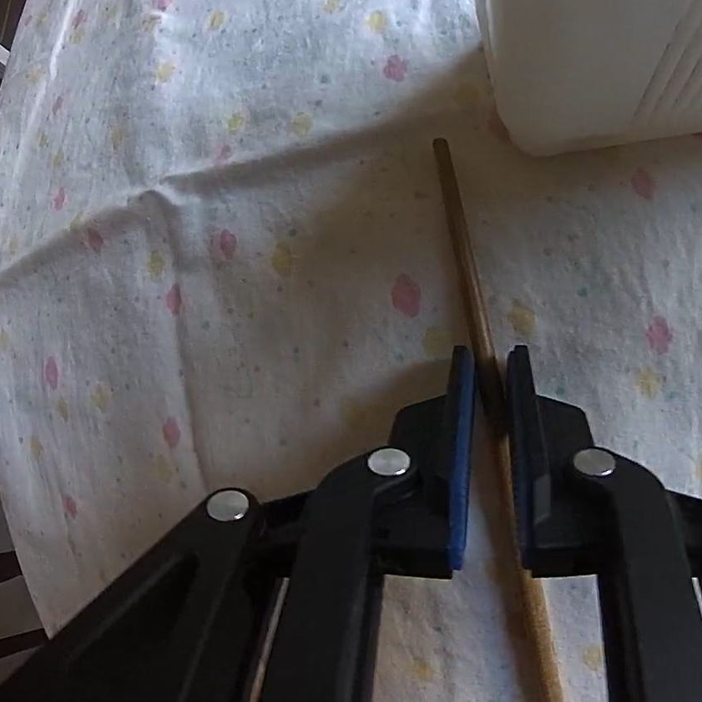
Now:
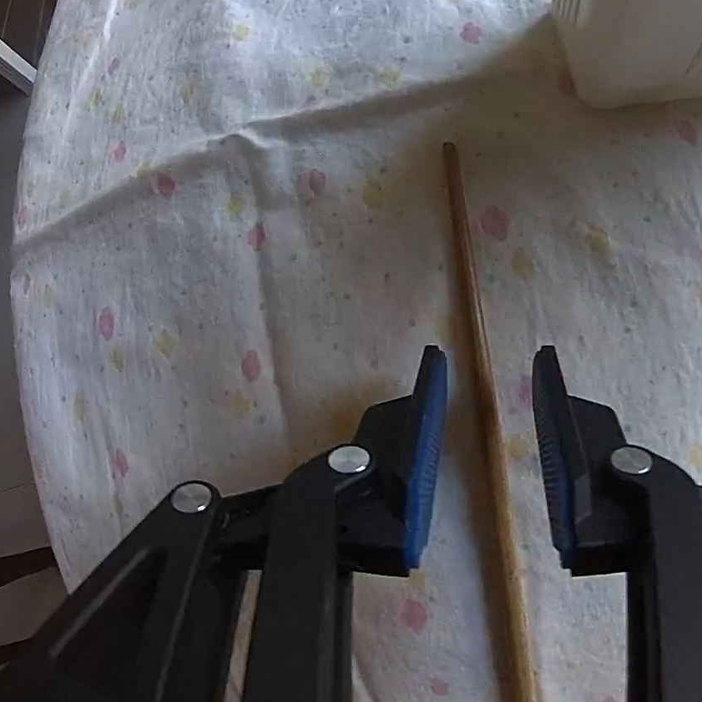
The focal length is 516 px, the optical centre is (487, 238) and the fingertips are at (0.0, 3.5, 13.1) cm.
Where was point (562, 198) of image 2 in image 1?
[483, 268]
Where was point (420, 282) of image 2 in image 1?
[327, 359]
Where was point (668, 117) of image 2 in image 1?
[620, 165]
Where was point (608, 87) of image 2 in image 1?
[536, 133]
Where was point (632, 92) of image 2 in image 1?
[568, 138]
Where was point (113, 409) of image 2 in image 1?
[62, 455]
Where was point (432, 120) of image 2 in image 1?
[346, 175]
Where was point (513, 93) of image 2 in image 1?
[437, 140]
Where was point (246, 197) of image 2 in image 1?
[165, 256]
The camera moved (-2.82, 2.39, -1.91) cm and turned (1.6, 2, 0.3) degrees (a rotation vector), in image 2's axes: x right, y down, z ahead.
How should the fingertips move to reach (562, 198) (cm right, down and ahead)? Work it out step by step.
Same point in image 1: (483, 268)
Lens distortion: small
Without the rotation = (483, 268) rotated by (-1.6, -2, -0.3) degrees = (465, 283)
Disparity in x = 465 - 562 = -97 px
Pixels from centre = 465 - 487 = -22 px
Depth = (focal length · move right - pixels from centre · move ahead) / disparity = (516 · (-2.82) - (-22) · (-1.91)) / (-97) = (-1455.12 - 42.02) / (-97) = -1497.14 / (-97) = 15.4 cm
Right of the camera = (x - centre x) · depth / focal length = (562 - 487) · 15.4 / 516 = 2.2 cm
Down from the camera = (y - centre y) · depth / focal length = (198 - 238) · 15.4 / 516 = -1.2 cm
Offset = (right, down, depth) - fingertips = (2.2, -1.2, 15.4) - (0.0, 3.5, 13.1) = (2.2, -4.7, 2.3) cm
Between the fingers? no
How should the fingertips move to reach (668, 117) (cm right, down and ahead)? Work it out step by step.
Same point in image 1: (620, 165)
Lens distortion: too large to triangulate
Depth ≈ 16.1 cm
Right of the camera ≈ 6.0 cm
Down from the camera ≈ -4.0 cm
Offset = (right, down, depth) - fingertips = (6.0, -4.0, 16.1) - (0.0, 3.5, 13.1) = (6.0, -7.5, 3.0) cm
Between the fingers? no
